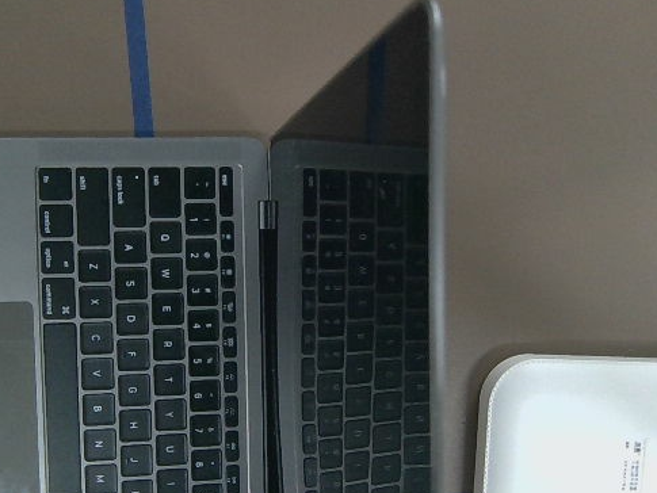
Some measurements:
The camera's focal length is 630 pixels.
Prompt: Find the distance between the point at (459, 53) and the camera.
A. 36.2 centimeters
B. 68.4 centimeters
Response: A

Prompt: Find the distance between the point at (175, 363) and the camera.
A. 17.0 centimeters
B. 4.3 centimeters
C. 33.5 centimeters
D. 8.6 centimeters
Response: C

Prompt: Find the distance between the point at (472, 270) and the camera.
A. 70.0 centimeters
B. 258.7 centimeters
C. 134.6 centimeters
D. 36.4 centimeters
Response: D

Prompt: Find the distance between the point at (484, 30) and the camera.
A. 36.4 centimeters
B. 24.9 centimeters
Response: A

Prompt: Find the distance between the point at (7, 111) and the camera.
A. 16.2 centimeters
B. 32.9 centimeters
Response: B

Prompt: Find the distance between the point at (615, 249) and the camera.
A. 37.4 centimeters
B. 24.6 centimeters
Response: A

